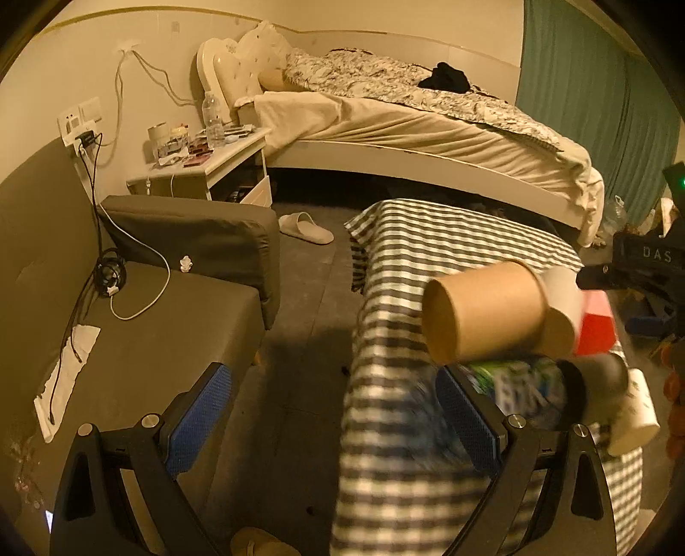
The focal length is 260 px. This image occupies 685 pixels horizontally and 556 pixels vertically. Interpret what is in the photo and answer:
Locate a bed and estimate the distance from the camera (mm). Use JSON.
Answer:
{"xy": [428, 124], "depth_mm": 865}

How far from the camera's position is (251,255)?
514mm

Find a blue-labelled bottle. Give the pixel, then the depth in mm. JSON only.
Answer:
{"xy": [522, 389], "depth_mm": 124}

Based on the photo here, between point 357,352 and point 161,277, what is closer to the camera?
point 357,352

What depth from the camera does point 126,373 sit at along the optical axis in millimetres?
382

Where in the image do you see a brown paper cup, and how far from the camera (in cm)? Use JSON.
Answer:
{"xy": [484, 312], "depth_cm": 16.1}

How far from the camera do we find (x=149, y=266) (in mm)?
575

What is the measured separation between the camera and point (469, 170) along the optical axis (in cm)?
93.6

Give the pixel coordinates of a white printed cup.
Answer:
[634, 415]

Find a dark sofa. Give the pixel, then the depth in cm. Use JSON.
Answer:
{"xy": [141, 308], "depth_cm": 48.4}

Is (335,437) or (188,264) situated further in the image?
(335,437)

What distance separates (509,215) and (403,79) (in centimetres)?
101.7

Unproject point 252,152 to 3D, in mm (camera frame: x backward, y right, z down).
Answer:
(-877, -307, -542)

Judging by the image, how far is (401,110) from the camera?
861 mm

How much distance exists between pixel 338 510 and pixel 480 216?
0.433 m

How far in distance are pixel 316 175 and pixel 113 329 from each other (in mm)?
1289

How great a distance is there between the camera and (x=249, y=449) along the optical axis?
57.2cm

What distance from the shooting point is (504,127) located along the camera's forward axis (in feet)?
2.523

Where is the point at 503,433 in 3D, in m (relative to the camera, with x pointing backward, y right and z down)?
(-0.060, 0.053, 0.043)

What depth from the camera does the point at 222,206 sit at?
1.677ft

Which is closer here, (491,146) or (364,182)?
(491,146)

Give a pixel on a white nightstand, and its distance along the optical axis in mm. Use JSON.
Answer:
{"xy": [206, 171], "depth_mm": 619}

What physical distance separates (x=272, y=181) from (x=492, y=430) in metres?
1.444
